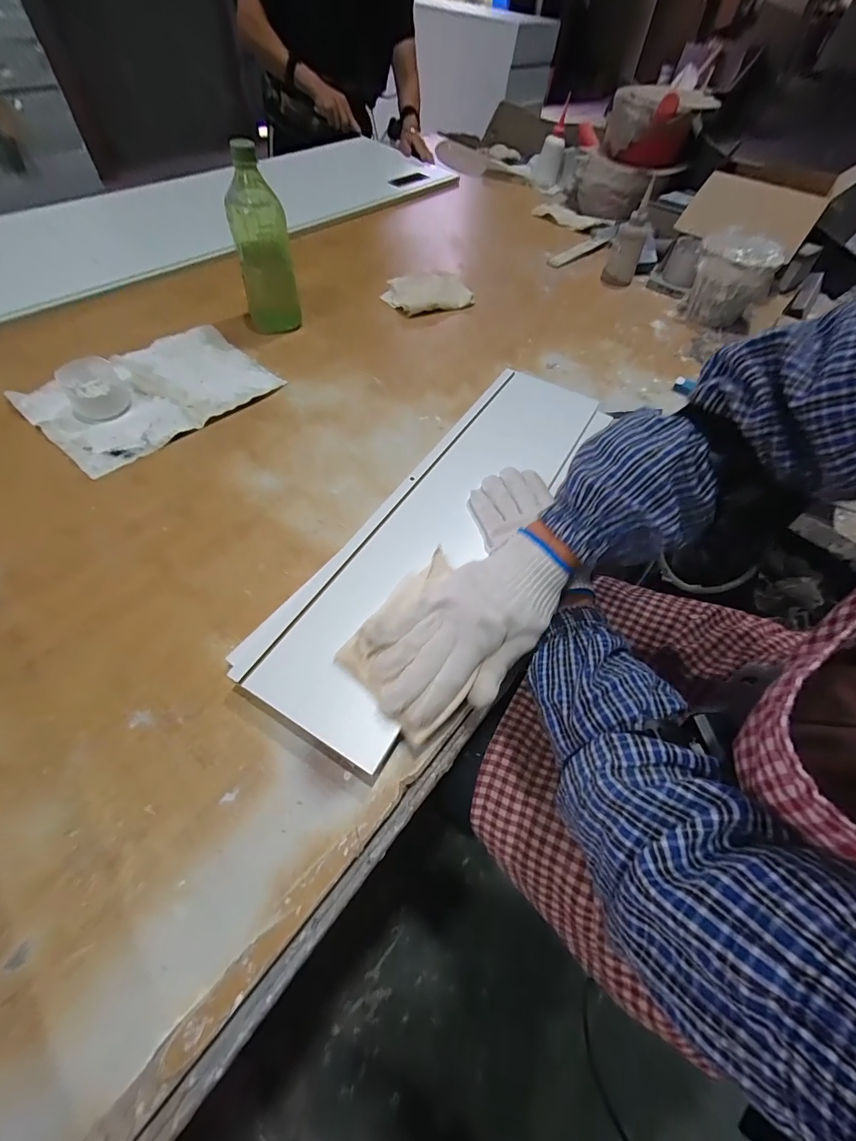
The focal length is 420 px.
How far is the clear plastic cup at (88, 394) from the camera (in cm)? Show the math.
Opposite edges: (78, 359), (112, 420)
Real span ≈ 8.6 cm
Apparent span = √((112 - 78)² + (420 - 359)²) = 70 px
Distance = focal length × real span / apparent span = 420 × 8.6 / 70 = 51.6 cm
